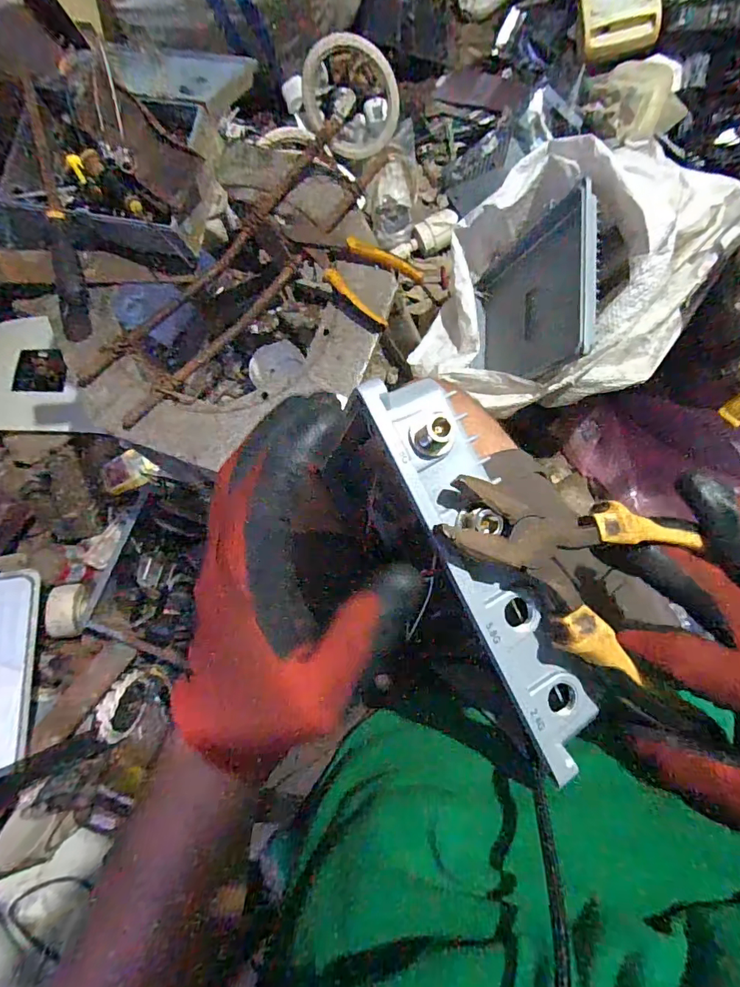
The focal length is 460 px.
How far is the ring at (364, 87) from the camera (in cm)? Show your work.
Edge pixels: (348, 31), (348, 161)
Actual span across the line of sight ≈ 22.8 cm
Span in the image = 161 − 31 = 130 px
Depth = focal length × actual span ÷ span in the image = 460 × 22.8 ÷ 130 = 80.7 cm
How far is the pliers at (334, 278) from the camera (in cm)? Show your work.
Edge pixels: (286, 235), (387, 326)
Actual span across the line of sight ≈ 15.8 cm
Span in the image = √((387 − 286)² + (326 − 235)²) = 136 px
Depth = focal length × actual span ÷ span in the image = 460 × 15.8 ÷ 136 = 53.4 cm
